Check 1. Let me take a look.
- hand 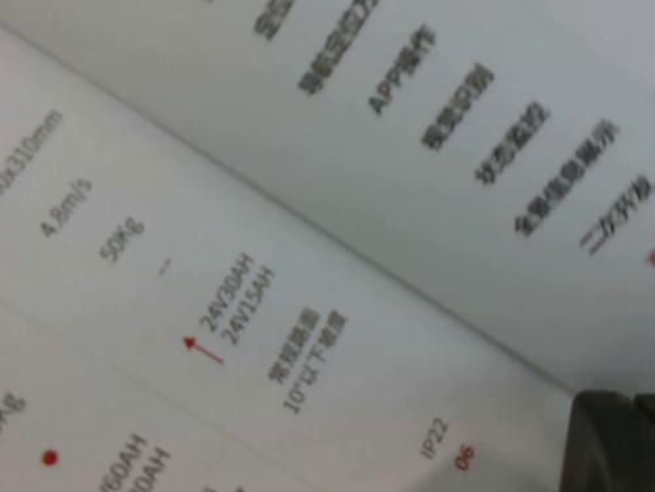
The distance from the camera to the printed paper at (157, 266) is 4.5 inches.
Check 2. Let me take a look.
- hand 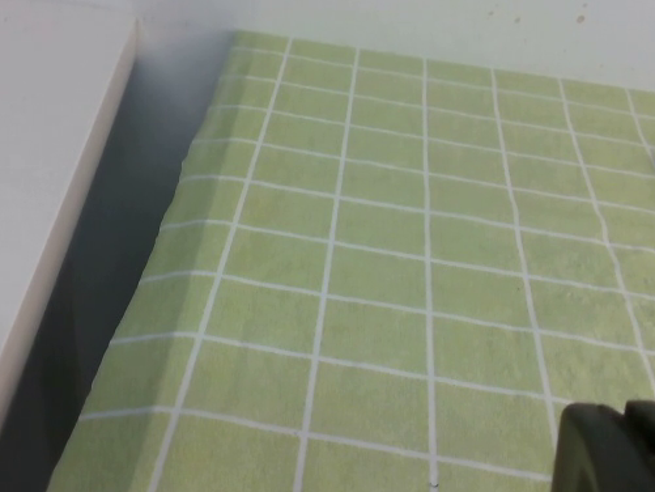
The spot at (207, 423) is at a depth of 11.8 inches.
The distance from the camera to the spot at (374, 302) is 14.7 inches.
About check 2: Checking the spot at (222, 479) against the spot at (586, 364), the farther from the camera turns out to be the spot at (586, 364).
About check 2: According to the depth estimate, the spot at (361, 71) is 22.6 inches from the camera.
